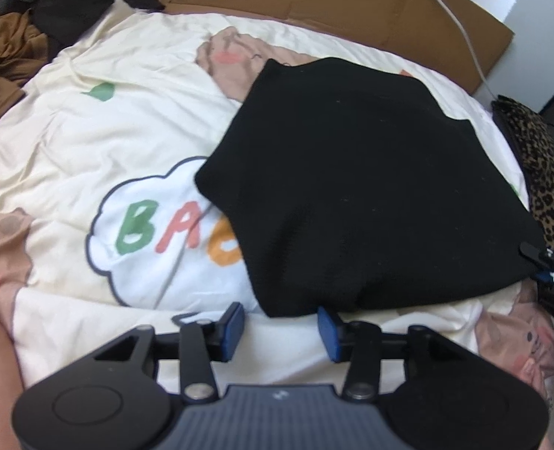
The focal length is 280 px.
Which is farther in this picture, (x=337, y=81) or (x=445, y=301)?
(x=337, y=81)

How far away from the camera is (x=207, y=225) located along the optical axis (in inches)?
7.15

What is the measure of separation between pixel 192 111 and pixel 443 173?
245 mm

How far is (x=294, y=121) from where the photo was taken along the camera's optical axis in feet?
0.700

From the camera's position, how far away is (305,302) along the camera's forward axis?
0.148 m

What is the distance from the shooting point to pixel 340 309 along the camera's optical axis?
150 mm

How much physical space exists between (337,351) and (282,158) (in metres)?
0.134

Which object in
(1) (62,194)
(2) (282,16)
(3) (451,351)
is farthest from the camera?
(2) (282,16)

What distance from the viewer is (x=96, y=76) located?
24.7 cm

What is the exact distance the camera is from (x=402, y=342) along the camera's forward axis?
0.083 m

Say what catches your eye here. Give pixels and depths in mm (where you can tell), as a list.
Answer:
- folded black knit garment (361, 191): 185 mm
- cream cartoon-print bedsheet (79, 140): 203 mm
- brown garment (8, 58)
- leopard-print cloth (543, 168)

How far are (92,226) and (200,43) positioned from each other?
0.293 m

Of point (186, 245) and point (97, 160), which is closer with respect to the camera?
point (186, 245)

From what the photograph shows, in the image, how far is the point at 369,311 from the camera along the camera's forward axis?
6.40 inches

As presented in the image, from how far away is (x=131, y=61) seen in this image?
0.897ft

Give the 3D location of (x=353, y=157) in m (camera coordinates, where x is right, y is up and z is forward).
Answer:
(0.059, 0.053, 0.201)

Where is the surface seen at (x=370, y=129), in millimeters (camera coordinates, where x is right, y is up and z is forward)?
(80, 84, 219)

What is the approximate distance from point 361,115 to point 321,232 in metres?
0.131
